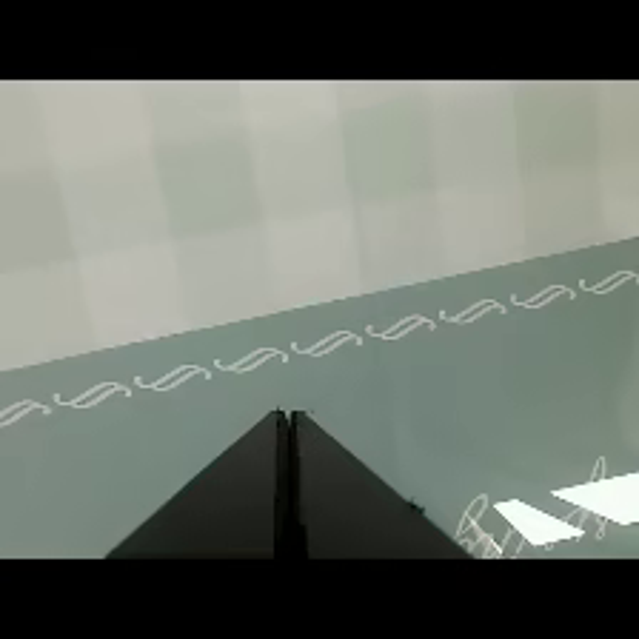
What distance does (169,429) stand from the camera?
0.31 m

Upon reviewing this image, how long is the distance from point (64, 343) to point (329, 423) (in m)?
0.12

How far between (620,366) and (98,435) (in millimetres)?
254

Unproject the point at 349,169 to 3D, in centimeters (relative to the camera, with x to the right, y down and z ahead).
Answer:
(2.2, -7.0, 29.6)

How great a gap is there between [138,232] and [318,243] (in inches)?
3.03

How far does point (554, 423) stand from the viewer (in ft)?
1.12

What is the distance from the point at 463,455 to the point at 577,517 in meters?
0.08

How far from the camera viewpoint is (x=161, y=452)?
0.31m

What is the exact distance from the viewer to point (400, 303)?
31.5cm

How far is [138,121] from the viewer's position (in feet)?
0.90

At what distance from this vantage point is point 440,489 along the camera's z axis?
339 millimetres

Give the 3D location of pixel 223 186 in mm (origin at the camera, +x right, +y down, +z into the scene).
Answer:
(-31, -61, 288)

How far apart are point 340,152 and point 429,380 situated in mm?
114

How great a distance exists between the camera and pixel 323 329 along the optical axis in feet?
1.02

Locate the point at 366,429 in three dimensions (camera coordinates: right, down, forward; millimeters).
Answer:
(33, 47, 325)

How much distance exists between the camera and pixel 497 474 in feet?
1.12

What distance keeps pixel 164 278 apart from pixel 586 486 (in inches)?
9.36

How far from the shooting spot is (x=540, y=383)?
1.105ft
